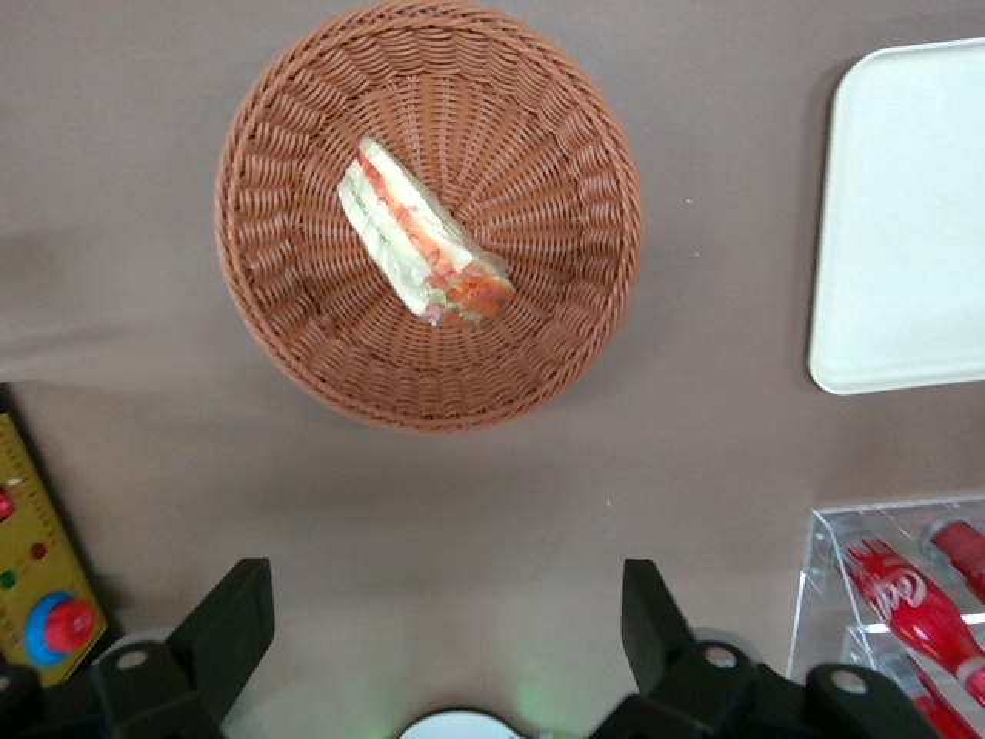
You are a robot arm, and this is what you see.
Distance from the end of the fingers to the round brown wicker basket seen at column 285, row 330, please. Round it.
33 centimetres
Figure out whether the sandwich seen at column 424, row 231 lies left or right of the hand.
left
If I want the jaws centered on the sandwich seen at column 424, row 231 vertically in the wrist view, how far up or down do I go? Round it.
up: 11 centimetres
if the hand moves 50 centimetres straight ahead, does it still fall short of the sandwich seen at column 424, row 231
no
